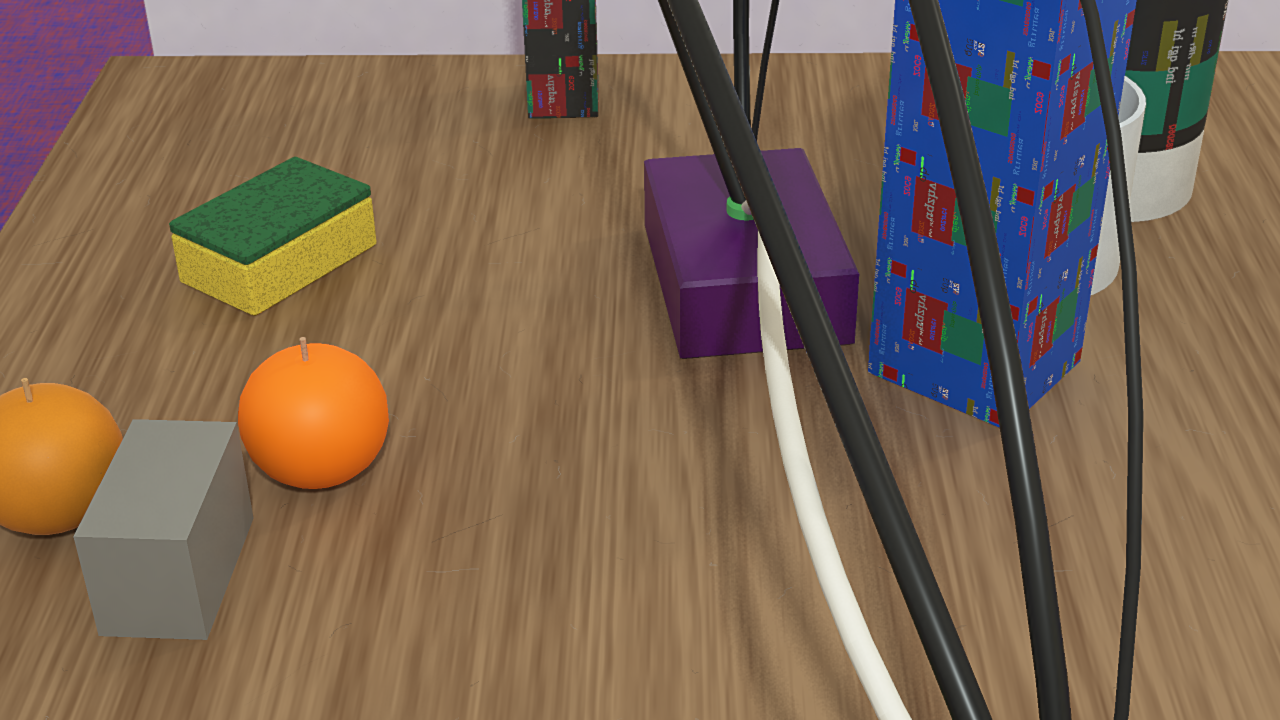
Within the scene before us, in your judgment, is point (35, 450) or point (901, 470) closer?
point (35, 450)

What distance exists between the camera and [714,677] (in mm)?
642

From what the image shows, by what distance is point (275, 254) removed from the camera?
33.07 inches

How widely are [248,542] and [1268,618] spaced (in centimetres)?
39.7

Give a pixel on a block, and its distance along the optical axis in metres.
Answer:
[165,529], 0.639 metres

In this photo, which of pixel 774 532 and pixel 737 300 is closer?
pixel 774 532

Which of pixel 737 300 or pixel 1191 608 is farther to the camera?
pixel 737 300

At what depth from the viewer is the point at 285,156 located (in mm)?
981

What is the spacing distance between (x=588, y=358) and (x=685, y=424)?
68 millimetres

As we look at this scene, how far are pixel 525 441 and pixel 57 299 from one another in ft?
0.864

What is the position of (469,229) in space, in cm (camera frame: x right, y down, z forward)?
(-8.8, -6.8, 91.2)

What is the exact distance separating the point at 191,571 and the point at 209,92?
48.0 centimetres

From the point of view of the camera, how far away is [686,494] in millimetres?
729

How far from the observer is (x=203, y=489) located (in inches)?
25.90

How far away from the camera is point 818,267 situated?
796mm

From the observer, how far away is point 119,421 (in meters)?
0.777

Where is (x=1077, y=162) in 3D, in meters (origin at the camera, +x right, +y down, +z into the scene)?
(0.178, -0.080, 0.717)

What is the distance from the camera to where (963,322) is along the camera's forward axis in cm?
75.0
